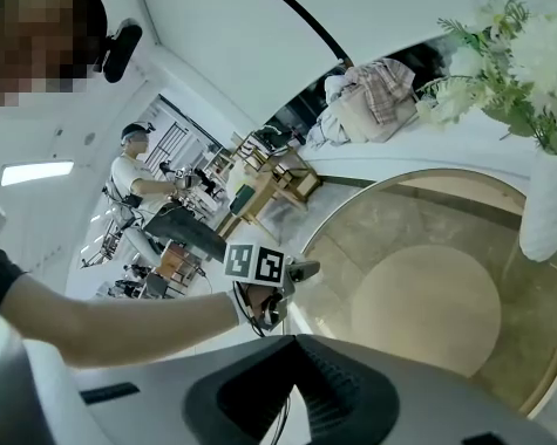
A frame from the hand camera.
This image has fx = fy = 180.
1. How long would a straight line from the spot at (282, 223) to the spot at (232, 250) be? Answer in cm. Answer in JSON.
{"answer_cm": 160}
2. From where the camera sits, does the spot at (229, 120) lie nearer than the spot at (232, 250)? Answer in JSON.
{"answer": false}
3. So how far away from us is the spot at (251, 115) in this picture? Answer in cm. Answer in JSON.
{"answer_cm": 211}
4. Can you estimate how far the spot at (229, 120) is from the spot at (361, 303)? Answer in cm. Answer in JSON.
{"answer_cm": 251}
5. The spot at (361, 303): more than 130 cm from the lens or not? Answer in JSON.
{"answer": false}
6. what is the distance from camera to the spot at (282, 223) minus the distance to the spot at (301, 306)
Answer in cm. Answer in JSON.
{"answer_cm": 141}
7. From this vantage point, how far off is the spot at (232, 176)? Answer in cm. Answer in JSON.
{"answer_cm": 329}
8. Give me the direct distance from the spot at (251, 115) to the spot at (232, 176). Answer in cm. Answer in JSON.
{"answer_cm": 137}
